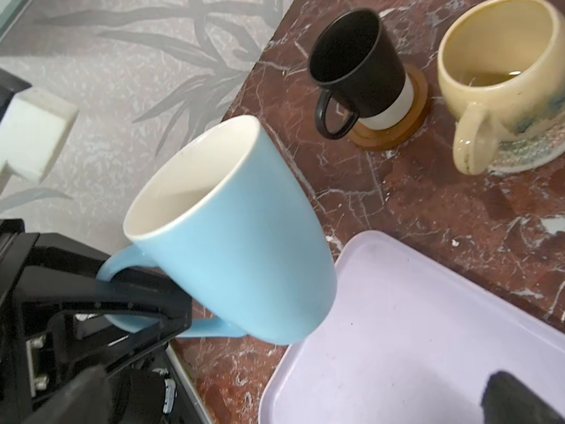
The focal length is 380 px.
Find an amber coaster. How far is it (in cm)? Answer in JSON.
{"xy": [369, 138], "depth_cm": 44.7}
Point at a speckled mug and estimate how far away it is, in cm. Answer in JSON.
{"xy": [507, 50], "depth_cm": 33.8}
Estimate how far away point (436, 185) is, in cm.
38.0
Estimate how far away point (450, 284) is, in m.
0.327
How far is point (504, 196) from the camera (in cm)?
33.4
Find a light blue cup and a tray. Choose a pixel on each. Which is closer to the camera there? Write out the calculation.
Light blue cup: pixel (220, 220), depth ≈ 16.2 cm
Tray: pixel (380, 384), depth ≈ 32.8 cm
Depths: 16.2 < 32.8
Closer: light blue cup
